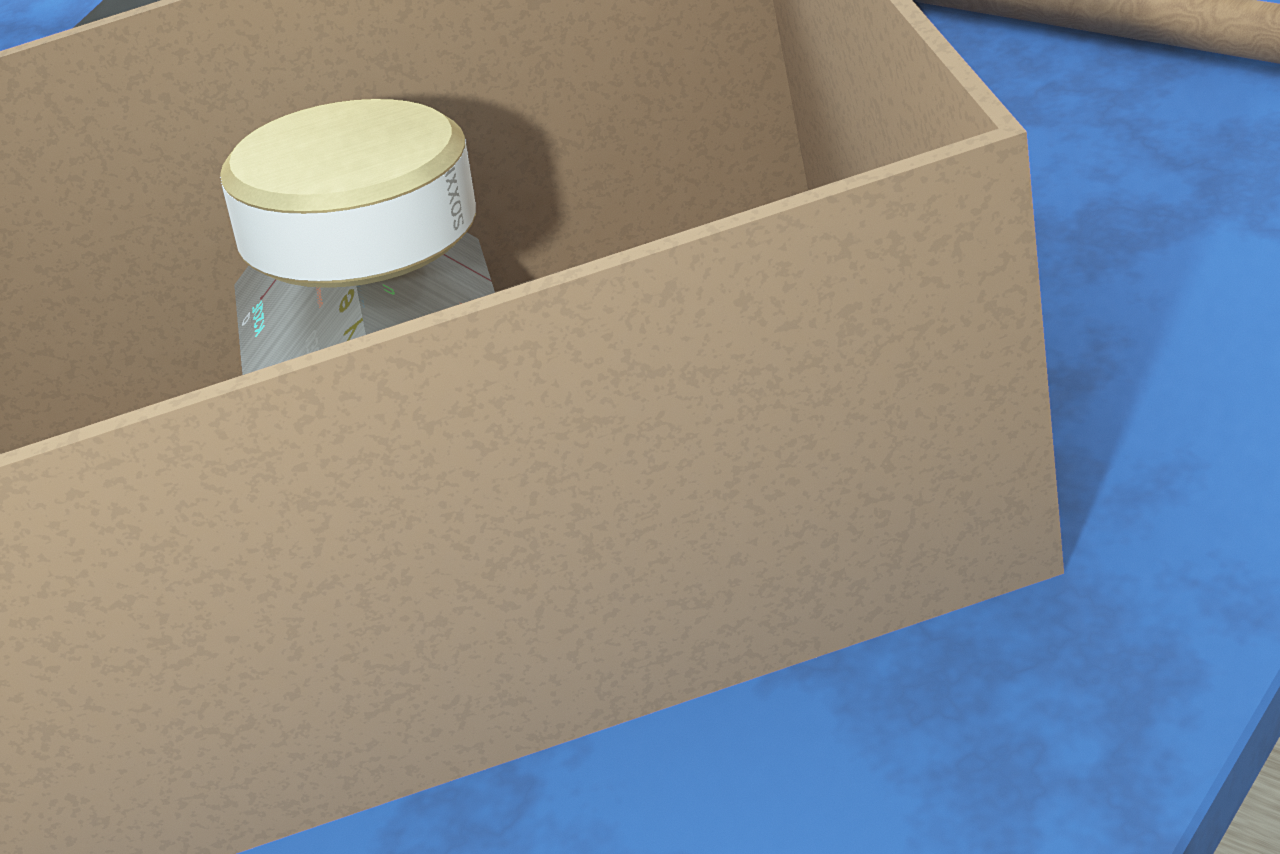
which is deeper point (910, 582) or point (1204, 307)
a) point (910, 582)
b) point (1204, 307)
b
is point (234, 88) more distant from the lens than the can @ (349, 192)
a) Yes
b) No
a
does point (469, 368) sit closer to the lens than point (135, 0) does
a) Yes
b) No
a
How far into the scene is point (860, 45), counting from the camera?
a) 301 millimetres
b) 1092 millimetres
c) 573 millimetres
c
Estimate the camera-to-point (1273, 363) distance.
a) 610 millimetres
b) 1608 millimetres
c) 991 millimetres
a
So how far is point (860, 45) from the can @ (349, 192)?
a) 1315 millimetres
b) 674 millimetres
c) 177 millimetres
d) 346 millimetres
c
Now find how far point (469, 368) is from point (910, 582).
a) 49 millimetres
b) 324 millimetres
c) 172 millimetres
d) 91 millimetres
c
